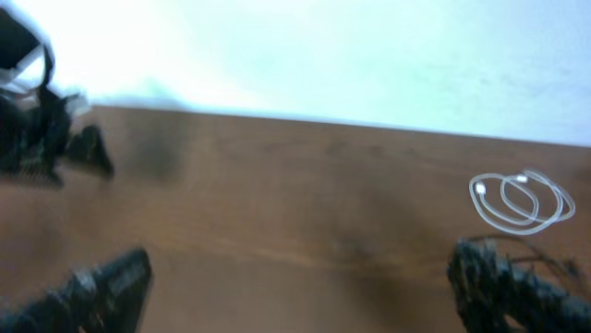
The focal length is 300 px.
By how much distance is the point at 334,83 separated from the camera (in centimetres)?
62.7

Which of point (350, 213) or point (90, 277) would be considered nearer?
point (90, 277)

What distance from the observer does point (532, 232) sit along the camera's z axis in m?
0.494

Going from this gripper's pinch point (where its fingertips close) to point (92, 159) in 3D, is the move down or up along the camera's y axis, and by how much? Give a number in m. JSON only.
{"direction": "up", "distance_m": 0.042}

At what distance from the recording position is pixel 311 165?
1.949 ft

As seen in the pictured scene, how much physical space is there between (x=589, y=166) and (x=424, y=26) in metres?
0.448

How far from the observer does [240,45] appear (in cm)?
59.9

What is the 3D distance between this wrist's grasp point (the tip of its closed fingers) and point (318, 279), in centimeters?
37.2

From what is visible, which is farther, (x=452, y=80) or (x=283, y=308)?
(x=452, y=80)

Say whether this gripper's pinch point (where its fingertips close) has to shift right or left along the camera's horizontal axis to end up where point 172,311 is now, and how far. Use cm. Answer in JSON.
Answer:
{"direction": "left", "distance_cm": 16.5}

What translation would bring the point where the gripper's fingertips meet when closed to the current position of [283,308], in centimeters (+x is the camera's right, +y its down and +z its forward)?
(-1.2, 16.3, 31.8)

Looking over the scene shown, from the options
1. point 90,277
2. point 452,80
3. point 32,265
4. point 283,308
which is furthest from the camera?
point 452,80

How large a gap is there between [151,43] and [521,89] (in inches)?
29.36

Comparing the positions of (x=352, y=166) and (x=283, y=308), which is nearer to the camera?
(x=283, y=308)

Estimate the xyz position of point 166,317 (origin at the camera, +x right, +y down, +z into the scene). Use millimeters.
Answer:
(-171, 207, 403)

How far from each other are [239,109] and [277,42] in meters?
0.194

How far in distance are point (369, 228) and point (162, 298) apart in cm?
33.3

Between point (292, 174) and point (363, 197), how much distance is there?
0.457 ft

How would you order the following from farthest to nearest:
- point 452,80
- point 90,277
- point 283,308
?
1. point 452,80
2. point 283,308
3. point 90,277

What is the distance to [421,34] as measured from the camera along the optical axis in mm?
527

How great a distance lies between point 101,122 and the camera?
0.679 metres

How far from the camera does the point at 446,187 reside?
1.833 feet

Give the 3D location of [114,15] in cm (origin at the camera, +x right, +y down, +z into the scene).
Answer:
(-35.7, -29.9, 59.3)

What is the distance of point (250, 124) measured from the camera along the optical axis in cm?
67.4

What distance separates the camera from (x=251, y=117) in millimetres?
690

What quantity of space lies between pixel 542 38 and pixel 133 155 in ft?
2.547

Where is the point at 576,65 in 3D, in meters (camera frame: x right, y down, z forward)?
(0.498, -0.175, 0.522)
